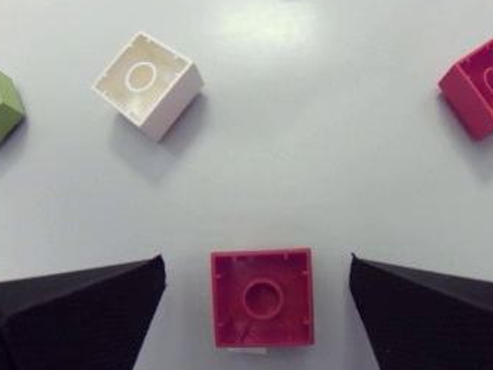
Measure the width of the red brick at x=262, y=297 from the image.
3.2 centimetres
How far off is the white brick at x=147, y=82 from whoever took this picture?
12.1 centimetres
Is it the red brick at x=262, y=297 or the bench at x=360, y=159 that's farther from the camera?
The bench
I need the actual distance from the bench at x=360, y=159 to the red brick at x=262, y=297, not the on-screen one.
6.5 centimetres
